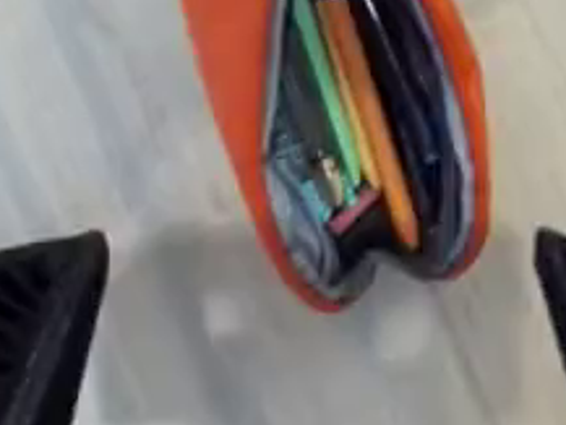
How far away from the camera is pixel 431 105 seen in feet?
1.257

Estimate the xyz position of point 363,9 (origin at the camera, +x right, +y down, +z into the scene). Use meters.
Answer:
(0.034, -0.085, 0.395)

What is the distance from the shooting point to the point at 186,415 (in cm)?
44.4

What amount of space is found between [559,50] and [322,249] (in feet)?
0.501

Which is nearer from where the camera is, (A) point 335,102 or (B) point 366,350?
(A) point 335,102

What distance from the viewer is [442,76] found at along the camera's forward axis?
1.154 feet

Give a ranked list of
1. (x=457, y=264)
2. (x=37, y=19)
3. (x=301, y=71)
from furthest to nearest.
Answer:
(x=37, y=19), (x=301, y=71), (x=457, y=264)

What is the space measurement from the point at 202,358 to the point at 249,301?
0.034 m

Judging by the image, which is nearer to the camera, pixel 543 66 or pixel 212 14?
pixel 212 14

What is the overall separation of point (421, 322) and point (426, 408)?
0.041 metres

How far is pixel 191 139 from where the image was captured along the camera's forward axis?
0.437m

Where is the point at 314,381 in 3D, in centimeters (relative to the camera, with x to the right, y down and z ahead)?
(1.5, 7.8, 44.6)

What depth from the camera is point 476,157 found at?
358mm

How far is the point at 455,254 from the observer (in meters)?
0.371

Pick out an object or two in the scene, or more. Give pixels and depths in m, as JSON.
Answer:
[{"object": "bag", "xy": [243, 32], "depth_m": 0.349}]

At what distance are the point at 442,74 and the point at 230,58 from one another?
3.10 inches

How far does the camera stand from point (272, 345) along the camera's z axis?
444mm

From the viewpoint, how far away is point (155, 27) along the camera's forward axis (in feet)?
1.420
